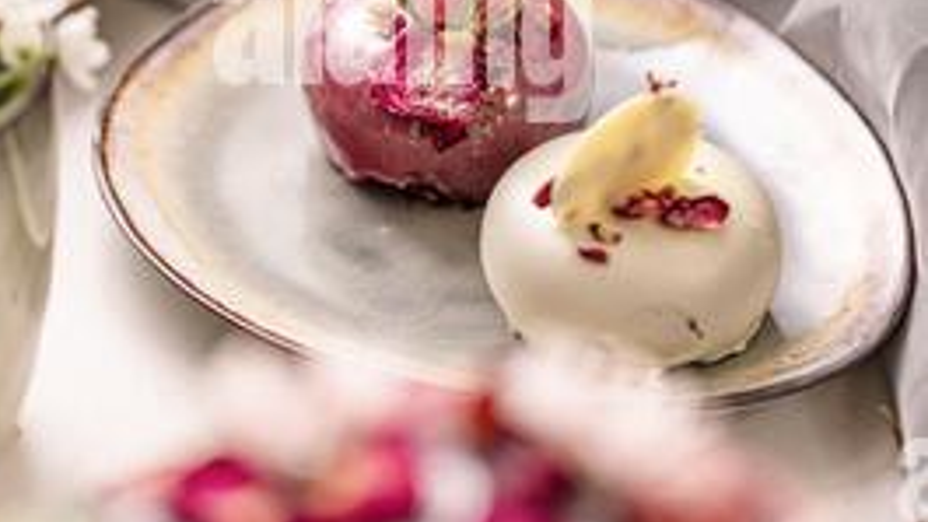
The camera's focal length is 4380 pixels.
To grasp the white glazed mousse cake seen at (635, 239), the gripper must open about 6.6 cm.
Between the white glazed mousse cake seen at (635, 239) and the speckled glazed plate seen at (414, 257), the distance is 7.3 cm.
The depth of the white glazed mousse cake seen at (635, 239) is 98.3 cm.
